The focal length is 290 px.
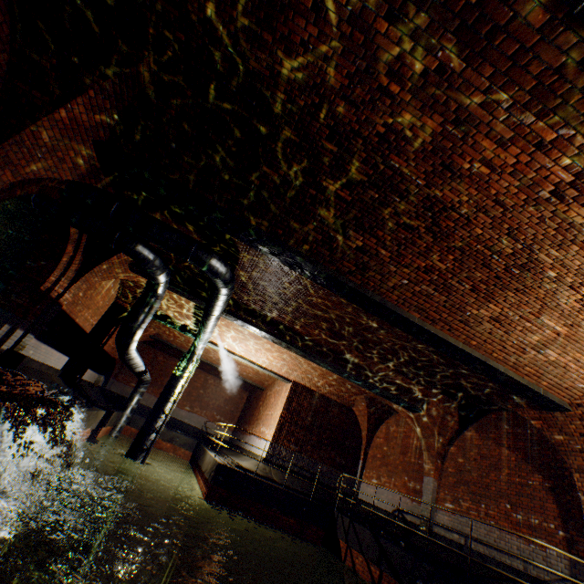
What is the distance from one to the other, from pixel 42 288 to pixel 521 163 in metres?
10.7

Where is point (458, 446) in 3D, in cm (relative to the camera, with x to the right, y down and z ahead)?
(607, 564, 1064)

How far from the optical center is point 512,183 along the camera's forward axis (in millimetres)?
3770

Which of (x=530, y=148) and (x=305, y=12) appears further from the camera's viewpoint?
(x=530, y=148)

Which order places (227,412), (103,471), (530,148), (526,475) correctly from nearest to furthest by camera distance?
(530,148), (526,475), (103,471), (227,412)

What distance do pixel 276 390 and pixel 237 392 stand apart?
25.0ft

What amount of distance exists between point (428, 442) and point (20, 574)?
14051 mm

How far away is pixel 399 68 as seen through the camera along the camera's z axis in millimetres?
3164

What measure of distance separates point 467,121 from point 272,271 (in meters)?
5.10

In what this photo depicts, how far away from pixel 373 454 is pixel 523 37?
52.1 ft

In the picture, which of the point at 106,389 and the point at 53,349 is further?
the point at 106,389

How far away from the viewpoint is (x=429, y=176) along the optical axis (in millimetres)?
4125

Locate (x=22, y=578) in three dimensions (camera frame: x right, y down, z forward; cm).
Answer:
(-811, 863, 878)

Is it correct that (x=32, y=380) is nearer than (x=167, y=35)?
No

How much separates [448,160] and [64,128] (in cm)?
608

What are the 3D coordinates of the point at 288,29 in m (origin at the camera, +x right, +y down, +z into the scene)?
(-0.04, -2.94, 3.27)

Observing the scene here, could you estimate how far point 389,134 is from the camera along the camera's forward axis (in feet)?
12.6

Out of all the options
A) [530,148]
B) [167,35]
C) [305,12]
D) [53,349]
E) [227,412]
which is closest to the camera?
[305,12]

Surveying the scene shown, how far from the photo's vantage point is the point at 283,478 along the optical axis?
1277 cm

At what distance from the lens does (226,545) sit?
9953 mm

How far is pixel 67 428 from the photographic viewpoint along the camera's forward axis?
8.14 m

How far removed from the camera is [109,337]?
14914mm

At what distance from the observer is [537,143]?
3.24 m
